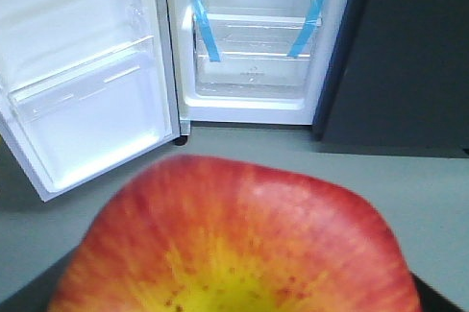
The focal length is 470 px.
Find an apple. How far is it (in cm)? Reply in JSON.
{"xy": [233, 292], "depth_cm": 8.3}
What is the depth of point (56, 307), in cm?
8.3
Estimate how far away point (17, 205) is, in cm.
120.0
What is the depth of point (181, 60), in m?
1.127
